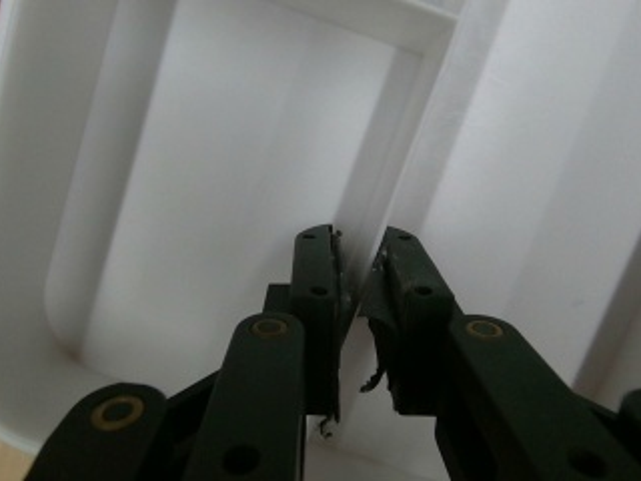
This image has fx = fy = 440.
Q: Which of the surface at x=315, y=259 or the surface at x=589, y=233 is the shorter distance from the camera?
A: surface at x=315, y=259
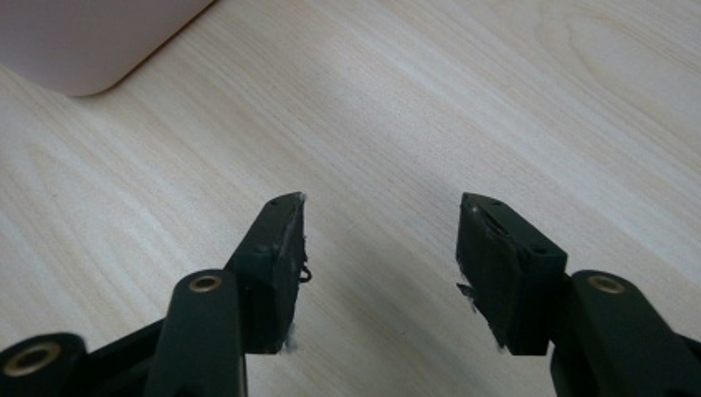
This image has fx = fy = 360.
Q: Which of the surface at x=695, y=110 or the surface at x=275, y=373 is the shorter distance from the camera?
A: surface at x=275, y=373
